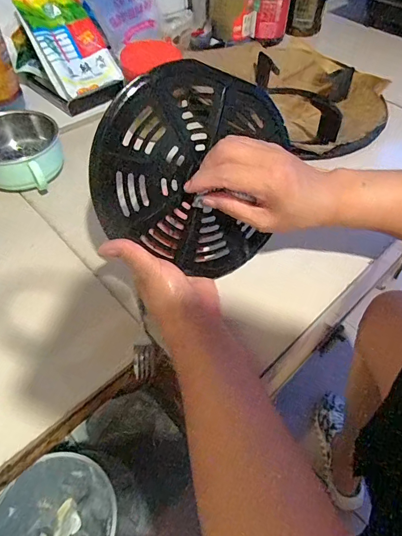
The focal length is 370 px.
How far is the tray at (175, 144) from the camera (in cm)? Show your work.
Edge pixels: (190, 59), (190, 276)
Real span ≈ 20.3 cm
Span in the image = 276 − 59 = 217 px
Depth = focal length × real span / span in the image = 370 × 20.3 / 217 = 34.6 cm
